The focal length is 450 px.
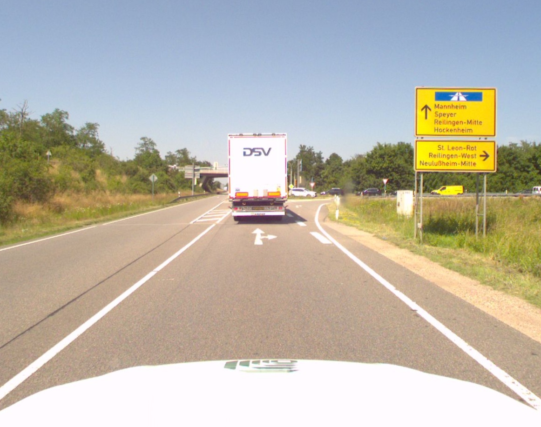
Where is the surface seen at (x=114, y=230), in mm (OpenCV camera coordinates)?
(-6259, 640, 17938)

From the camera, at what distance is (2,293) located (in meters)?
6.93

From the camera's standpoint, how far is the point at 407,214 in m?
19.4

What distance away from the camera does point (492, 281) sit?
769cm

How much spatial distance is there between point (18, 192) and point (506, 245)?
89.3ft

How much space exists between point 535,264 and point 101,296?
772cm

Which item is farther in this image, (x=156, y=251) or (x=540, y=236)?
(x=156, y=251)

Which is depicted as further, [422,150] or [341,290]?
[422,150]

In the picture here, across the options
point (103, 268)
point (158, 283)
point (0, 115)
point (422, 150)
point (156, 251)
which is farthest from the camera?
point (0, 115)

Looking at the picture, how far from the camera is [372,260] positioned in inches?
378

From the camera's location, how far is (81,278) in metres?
7.94

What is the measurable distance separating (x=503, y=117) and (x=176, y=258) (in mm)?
9610

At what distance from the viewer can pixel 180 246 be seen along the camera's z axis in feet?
40.6

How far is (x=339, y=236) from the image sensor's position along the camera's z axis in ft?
47.3

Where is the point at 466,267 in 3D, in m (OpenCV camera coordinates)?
(3.78, 1.01, 8.95)

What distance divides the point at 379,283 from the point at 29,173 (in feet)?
85.7

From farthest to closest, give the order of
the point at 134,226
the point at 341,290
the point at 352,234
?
1. the point at 134,226
2. the point at 352,234
3. the point at 341,290

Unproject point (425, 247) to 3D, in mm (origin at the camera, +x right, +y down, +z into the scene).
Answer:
(3924, 825, 11723)

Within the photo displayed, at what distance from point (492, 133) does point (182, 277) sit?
9845 millimetres

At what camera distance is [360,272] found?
8.34 m

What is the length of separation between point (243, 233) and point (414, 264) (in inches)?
278

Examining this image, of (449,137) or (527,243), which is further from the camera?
(449,137)

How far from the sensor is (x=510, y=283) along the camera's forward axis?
741cm
